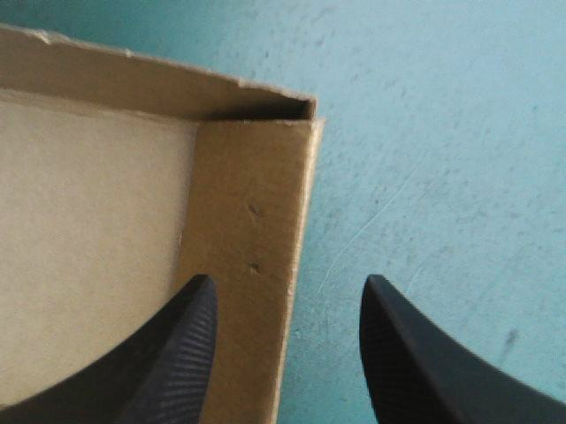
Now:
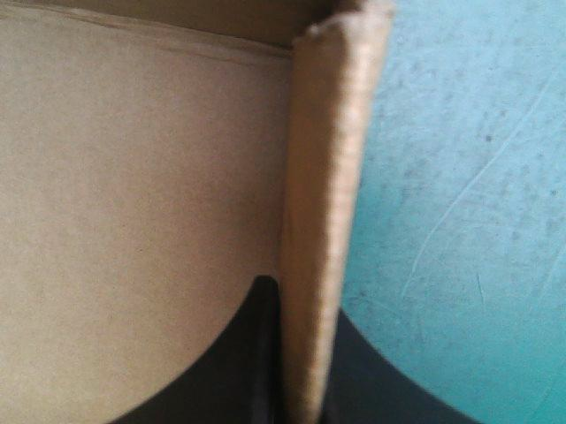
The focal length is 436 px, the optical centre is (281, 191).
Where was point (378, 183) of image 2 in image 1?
[312, 218]
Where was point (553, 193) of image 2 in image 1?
[410, 239]
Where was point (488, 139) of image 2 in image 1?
[376, 202]
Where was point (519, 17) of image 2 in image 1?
[397, 138]
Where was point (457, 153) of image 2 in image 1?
[359, 207]
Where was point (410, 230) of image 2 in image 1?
[328, 250]
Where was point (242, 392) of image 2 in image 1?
on the gripper
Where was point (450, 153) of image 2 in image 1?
[355, 206]
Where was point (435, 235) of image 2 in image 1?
[342, 255]
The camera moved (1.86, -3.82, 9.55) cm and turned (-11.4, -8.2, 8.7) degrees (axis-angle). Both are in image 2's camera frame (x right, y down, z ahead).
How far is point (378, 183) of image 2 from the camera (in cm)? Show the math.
In image 1: (312, 218)
Lens distortion: small
Without the rotation = (312, 218) rotated by (11.4, 8.2, -8.7) degrees = (373, 121)
Disparity in y = 121 - 183 = -62 px
Pixels from centre = 121 - 191 = -70 px
Depth = (focal length * move down - pixels from centre * move ahead) / disparity = (436 * (-3.82) - (-70) * 9.55) / (-62) = (-1665.52 - (-668.5)) / (-62) = -997.02 / (-62) = 16.1 cm
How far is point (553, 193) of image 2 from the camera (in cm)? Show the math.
In image 1: (410, 239)
Lens distortion: small
Without the rotation = (410, 239) rotated by (11.4, 8.2, -8.7) degrees = (481, 126)
Disparity in x = 481 - 553 = -72 px
Pixels from centre = 481 - 281 = 200 px
Depth = (focal length * move right - pixels from centre * move ahead) / disparity = (436 * 1.86 - 200 * 9.55) / (-72) = (810.96 - 1910) / (-72) = -1099.04 / (-72) = 15.3 cm
